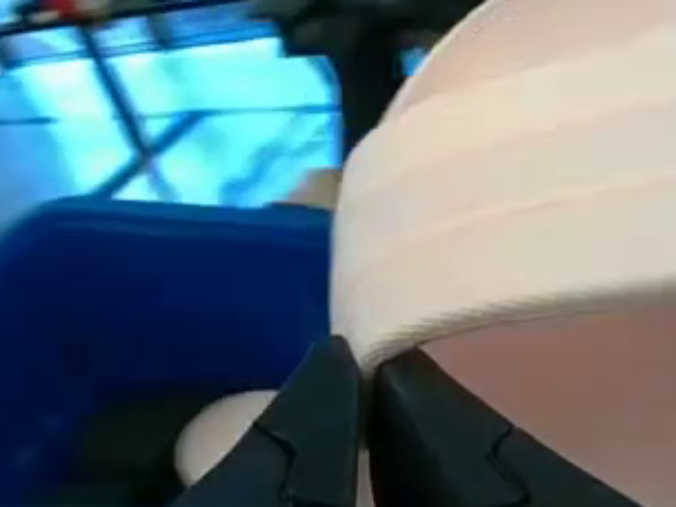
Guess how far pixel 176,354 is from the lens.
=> Approximately 55.8 cm.
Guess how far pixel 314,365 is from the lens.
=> Approximately 9.4 cm.
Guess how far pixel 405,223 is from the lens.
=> Approximately 10.9 cm.
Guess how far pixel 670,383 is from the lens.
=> Approximately 14.2 cm.
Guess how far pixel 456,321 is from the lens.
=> Approximately 9.3 cm.
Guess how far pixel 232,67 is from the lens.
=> Approximately 373.9 cm.
